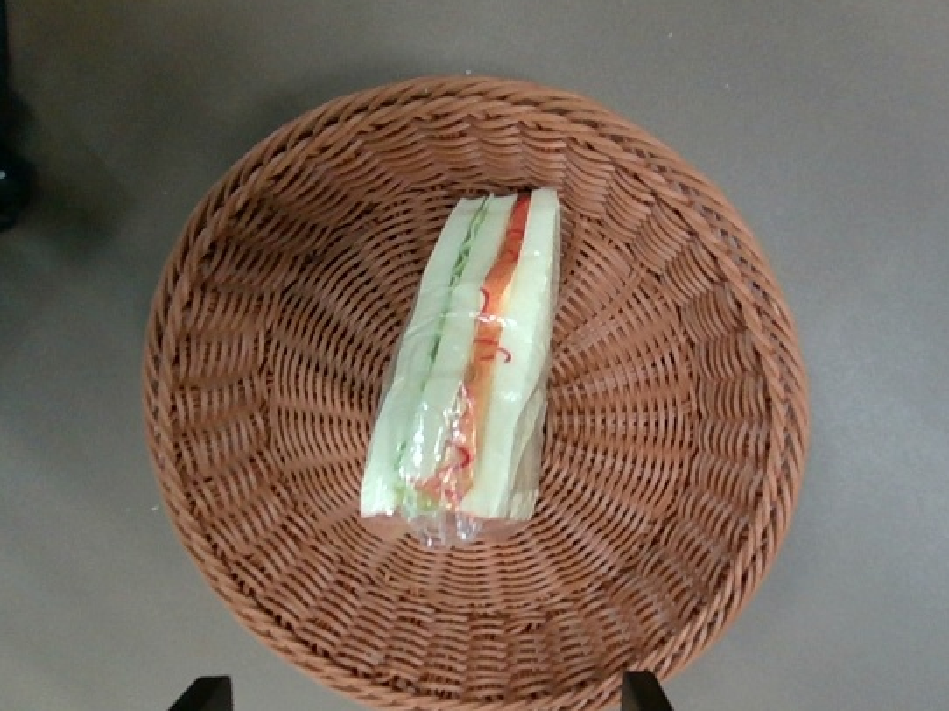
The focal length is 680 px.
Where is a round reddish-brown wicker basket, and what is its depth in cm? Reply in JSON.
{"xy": [676, 508], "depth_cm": 33.7}
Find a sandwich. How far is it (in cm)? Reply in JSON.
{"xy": [464, 361], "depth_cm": 23.8}
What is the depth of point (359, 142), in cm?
27.6
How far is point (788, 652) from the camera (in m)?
0.364
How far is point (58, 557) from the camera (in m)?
0.404
